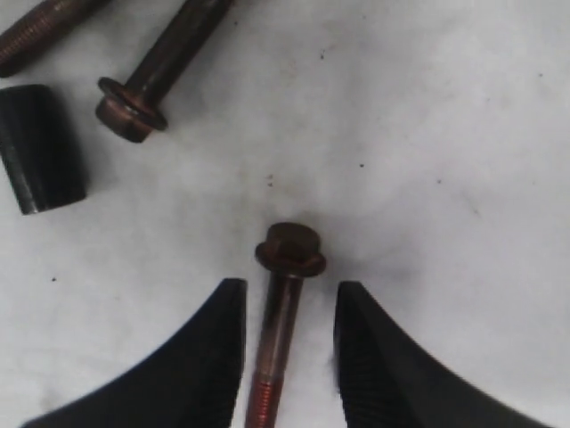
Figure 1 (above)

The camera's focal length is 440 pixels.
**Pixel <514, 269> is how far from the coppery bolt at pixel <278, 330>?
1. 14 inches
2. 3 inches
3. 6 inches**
2

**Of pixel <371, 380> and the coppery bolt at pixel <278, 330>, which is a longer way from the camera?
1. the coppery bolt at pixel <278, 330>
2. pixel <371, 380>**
1

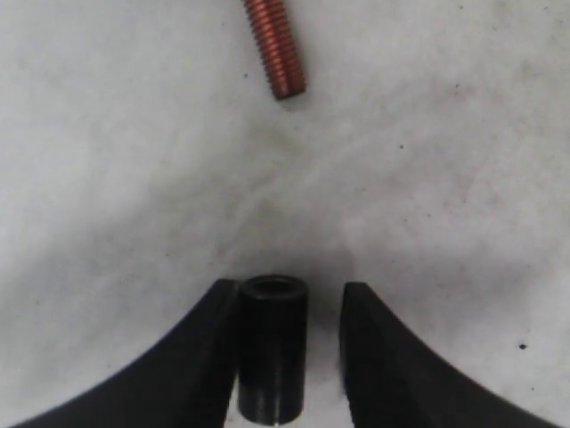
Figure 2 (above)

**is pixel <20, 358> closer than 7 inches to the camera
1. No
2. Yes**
2

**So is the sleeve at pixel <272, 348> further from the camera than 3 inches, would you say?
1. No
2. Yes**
2

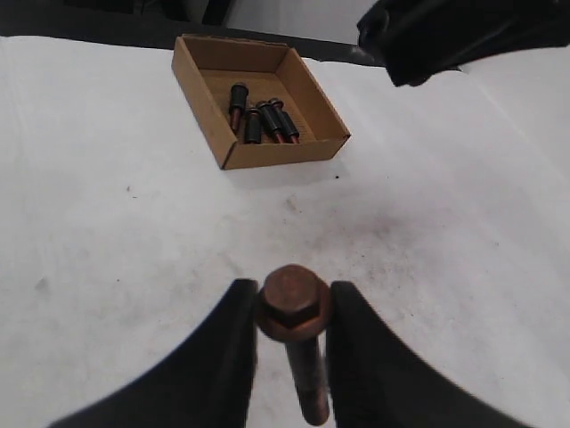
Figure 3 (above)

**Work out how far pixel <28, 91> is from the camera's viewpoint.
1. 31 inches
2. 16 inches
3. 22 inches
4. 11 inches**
2

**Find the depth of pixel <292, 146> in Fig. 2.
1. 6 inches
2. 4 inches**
2

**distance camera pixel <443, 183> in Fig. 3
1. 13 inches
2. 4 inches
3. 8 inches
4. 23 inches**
4

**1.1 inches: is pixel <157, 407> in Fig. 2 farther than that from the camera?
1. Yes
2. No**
1

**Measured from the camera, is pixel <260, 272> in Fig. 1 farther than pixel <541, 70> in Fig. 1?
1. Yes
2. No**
1

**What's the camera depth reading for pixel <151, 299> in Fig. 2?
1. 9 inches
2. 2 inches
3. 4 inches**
3

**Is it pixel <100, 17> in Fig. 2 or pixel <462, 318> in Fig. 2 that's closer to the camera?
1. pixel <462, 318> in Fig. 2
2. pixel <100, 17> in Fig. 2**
2

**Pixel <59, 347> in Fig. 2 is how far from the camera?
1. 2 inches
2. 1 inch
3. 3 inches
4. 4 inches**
4

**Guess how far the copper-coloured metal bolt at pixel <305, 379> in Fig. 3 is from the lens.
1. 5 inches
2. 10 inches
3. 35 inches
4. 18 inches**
1

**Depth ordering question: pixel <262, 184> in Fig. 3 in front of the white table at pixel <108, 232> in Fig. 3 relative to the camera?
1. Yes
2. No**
2

